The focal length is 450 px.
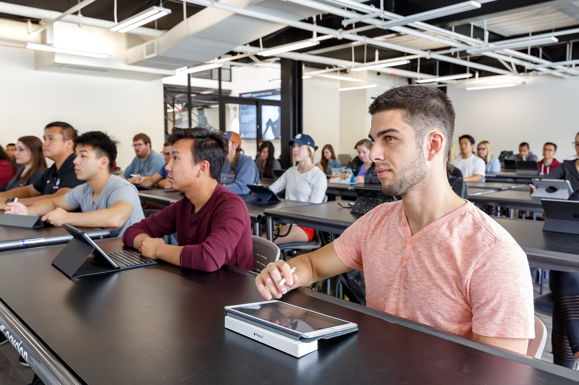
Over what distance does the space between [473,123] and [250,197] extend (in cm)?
1184

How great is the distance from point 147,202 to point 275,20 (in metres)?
2.85

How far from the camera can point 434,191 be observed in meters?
1.18

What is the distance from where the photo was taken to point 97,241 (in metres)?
2.16

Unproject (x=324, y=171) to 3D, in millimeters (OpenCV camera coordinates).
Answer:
(747, -447, 9469)

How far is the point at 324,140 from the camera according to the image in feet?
44.1

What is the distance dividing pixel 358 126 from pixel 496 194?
30.2 ft

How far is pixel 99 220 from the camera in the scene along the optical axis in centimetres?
239

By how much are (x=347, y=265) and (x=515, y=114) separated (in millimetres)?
13301

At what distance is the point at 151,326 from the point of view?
1085 mm

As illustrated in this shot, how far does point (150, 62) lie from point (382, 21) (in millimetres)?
4498

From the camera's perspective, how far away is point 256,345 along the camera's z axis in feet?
3.18

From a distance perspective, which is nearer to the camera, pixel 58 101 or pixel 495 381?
pixel 495 381

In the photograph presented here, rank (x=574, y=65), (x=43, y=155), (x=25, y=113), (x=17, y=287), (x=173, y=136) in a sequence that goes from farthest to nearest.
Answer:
(x=574, y=65)
(x=25, y=113)
(x=43, y=155)
(x=173, y=136)
(x=17, y=287)

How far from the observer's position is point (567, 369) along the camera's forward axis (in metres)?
0.85

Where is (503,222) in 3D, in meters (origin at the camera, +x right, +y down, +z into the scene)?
(1.34, 0.18, 2.78)

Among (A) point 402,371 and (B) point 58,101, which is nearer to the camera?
(A) point 402,371

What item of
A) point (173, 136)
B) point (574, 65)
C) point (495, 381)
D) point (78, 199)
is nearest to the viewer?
point (495, 381)

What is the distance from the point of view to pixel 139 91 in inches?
381

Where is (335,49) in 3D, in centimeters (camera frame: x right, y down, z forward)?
(105, -323, 1009)

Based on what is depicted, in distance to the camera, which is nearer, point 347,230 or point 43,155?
point 347,230

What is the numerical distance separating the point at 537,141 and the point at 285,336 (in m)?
13.5

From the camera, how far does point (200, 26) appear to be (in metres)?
6.32
